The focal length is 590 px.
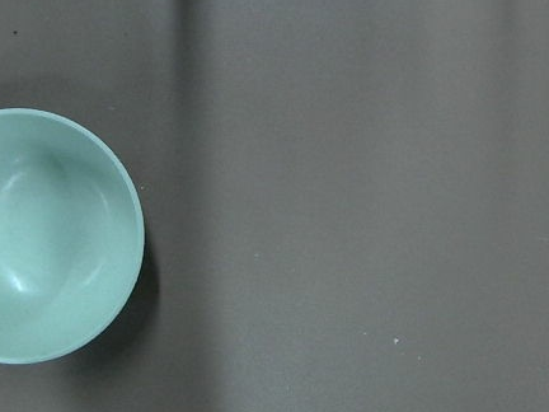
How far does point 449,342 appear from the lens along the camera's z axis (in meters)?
0.37

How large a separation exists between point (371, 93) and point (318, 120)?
1.45 inches

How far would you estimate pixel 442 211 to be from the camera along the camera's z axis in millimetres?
367

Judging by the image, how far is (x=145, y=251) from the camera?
0.37 m

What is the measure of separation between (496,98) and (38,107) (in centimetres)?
28.4

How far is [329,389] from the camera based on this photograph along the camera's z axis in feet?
1.23

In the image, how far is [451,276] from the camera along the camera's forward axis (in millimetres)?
370

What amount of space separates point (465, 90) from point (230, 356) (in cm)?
22.0

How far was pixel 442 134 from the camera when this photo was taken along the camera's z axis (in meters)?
0.36

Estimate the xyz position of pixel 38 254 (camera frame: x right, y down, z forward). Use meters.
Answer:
(-0.147, 0.030, 0.363)

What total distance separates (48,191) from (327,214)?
174 millimetres

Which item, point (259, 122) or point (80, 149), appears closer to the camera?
point (80, 149)

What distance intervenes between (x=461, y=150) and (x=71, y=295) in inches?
10.04

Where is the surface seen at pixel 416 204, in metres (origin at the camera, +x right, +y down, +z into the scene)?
(0.087, -0.001, 0.367)

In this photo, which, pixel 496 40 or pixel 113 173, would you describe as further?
pixel 496 40

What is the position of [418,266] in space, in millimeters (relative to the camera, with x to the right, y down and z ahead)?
(89, 37, 369)

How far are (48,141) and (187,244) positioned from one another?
103mm

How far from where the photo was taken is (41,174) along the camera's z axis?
0.36m

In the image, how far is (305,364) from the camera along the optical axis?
372 millimetres

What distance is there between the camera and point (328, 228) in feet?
1.20

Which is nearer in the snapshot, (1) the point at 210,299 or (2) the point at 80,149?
(2) the point at 80,149
